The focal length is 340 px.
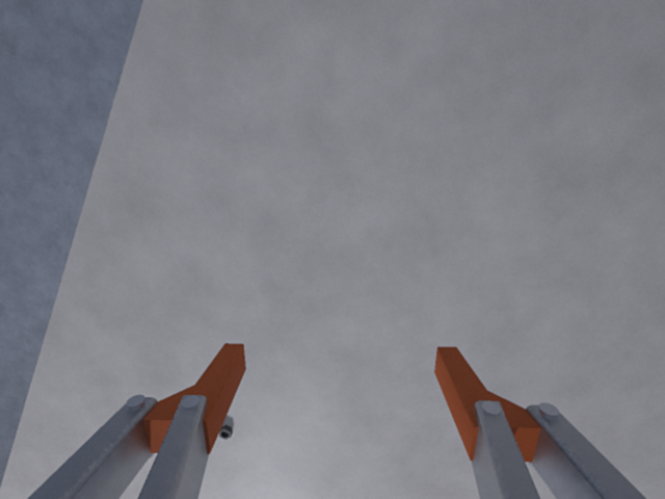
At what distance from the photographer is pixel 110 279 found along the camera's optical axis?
33.2 centimetres

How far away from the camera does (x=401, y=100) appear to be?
0.273 m

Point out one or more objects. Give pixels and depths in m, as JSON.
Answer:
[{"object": "nut", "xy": [227, 434], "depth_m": 0.382}]

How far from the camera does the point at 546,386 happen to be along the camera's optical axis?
347mm

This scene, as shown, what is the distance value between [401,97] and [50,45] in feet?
3.422

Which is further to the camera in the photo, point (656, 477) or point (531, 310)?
point (656, 477)

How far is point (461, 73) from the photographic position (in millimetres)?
265

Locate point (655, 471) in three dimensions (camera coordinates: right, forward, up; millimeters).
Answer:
(357, 374, -245)

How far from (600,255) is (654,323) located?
94mm

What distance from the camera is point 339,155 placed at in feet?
0.943

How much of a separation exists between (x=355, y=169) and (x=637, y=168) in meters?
0.233

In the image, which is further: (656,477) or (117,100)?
(656,477)

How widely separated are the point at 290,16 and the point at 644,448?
1.805 ft

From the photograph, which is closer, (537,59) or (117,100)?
(537,59)

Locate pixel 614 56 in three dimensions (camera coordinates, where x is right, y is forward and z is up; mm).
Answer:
(215, 257, 147)

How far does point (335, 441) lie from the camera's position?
381 millimetres

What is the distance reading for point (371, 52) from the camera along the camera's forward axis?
26.3 cm

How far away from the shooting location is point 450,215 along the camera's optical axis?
299mm
